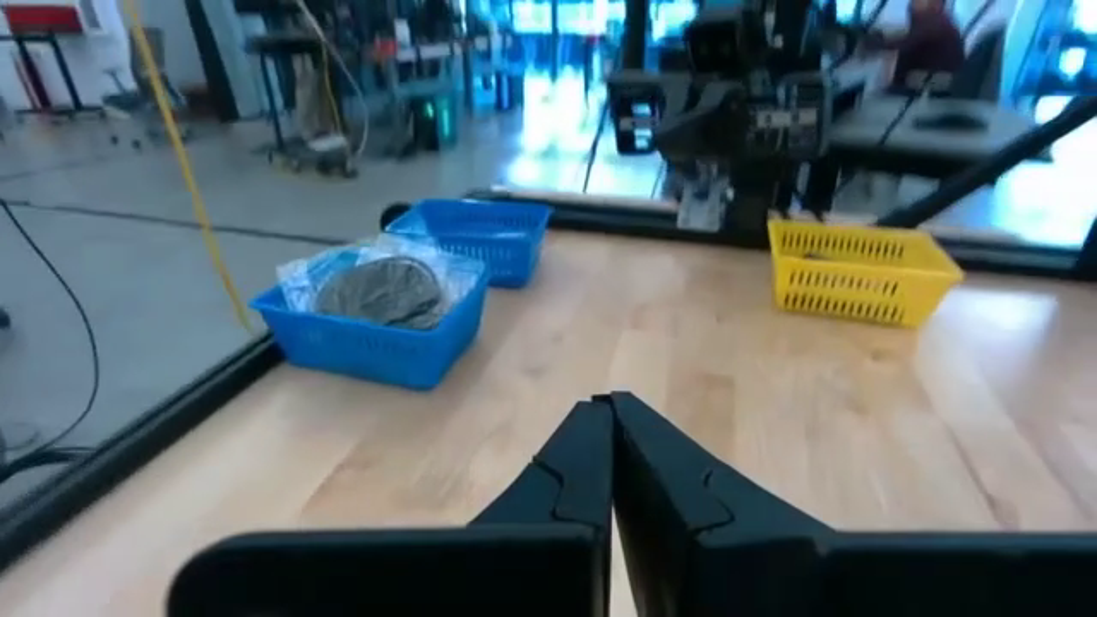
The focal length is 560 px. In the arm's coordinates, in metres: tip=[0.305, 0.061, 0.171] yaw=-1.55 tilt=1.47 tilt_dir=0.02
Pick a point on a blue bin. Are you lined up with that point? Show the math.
Blue bin: at (398, 357)
Going straight down, the gripper lands: below the picture
Offset right in the picture ≈ -0.124 m
Offset up in the picture ≈ 0.259 m
Picture right, in the arm's axes = (cos(yaw), sin(yaw)) = (cos(-1.55), sin(-1.55)) = (0.021, -1.000)
Picture up, in the arm's axes = (-sin(yaw), cos(yaw)) = (1.000, 0.021)
Move = offset right · picture right + offset up · picture up = -0.124 · (0.021, -1.000) + 0.259 · (1.000, 0.021) = (0.256, 0.129) m
New position = tip + move = (0.305, 0.061) + (0.256, 0.129) = (0.561, 0.190) m
Length of the move = √(0.256² + 0.129²) = 0.287 m
Lined up (within 0.02 m)? 0.287 ≥ 0.02, so no
